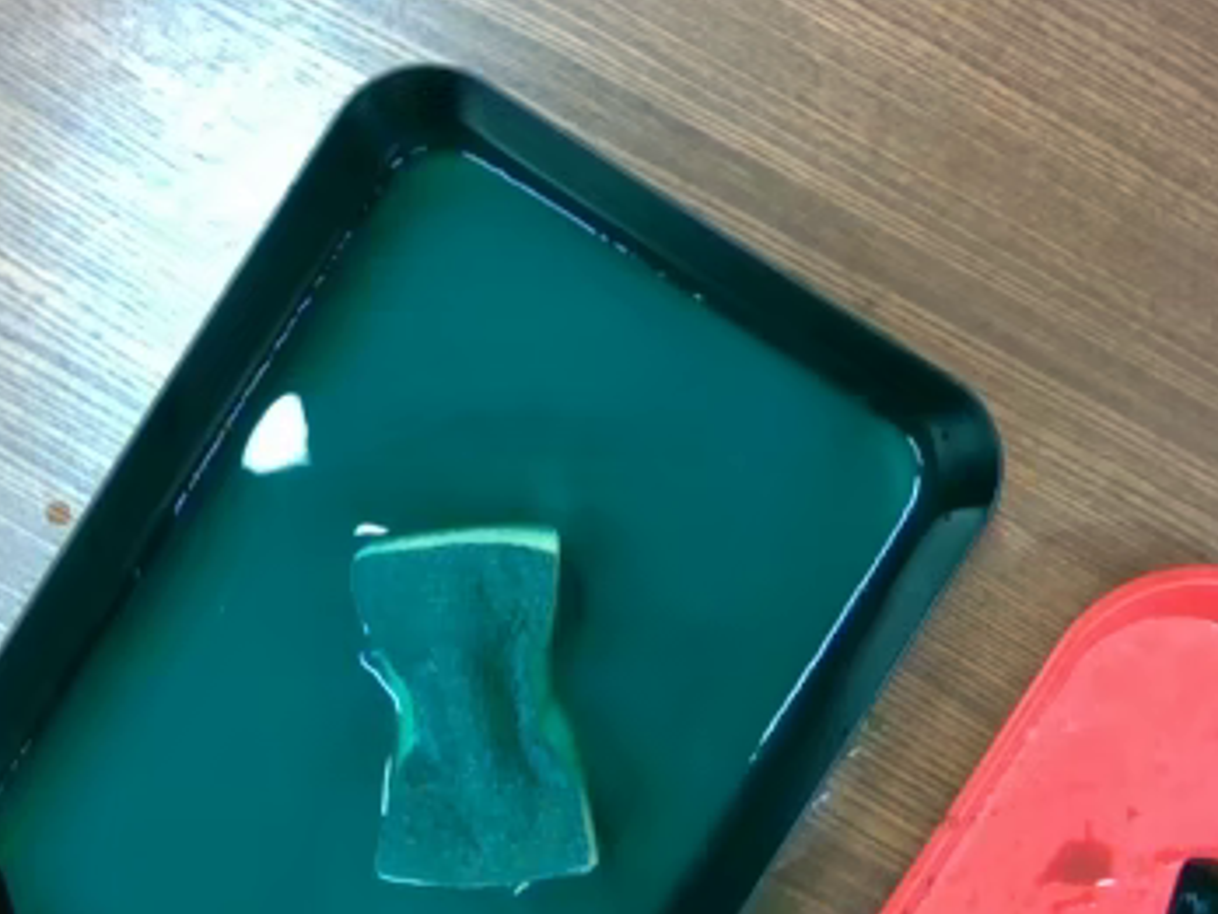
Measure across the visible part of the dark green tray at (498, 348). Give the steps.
True size ≈ 20.0 cm
Edges: (100, 496), (739, 899)
Size in the image = √((739 - 100)² + (899 - 496)²) = 755 px
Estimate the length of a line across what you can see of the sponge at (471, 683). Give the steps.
True size ≈ 9.2 cm
Edges: (458, 530), (488, 882)
Size in the image = √((488 - 458)² + (882 - 530)²) = 353 px
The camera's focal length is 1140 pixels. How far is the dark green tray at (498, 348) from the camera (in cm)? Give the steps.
Distance from the camera = focal length × true size / size in the image = 1140 × 20.0 / 755 = 30.2 cm
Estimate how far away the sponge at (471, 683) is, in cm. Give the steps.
Distance from the camera = focal length × true size / size in the image = 1140 × 9.2 / 353 = 29.7 cm
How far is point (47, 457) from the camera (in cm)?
31.2
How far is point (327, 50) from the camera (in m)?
0.318
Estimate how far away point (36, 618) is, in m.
0.283
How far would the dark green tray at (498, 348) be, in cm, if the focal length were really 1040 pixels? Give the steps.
Distance from the camera = focal length × true size / size in the image = 1040 × 20.0 / 755 = 27.5 cm
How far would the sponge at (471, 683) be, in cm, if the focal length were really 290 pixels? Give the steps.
Distance from the camera = focal length × true size / size in the image = 290 × 9.2 / 353 = 7.6 cm
